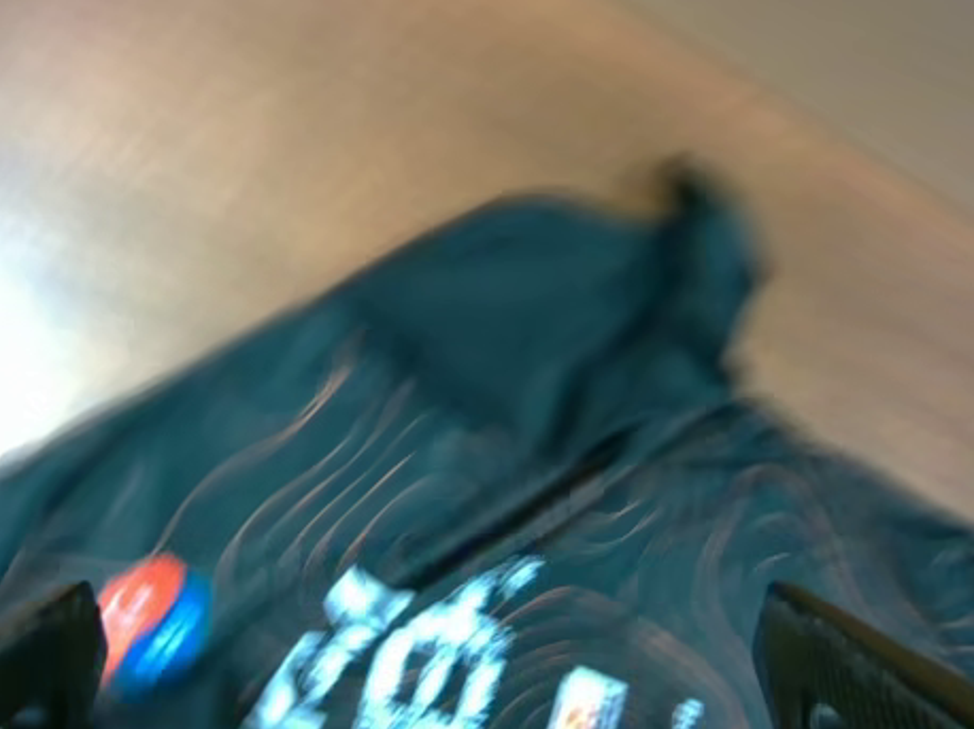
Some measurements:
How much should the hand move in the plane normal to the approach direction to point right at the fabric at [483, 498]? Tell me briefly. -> Move 20 mm to the right and 98 mm down.
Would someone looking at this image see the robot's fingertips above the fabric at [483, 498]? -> No.
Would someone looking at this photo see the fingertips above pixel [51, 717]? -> Yes.
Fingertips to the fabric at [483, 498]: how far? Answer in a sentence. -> Measured from the fingertips, the fabric at [483, 498] is 189 mm away.
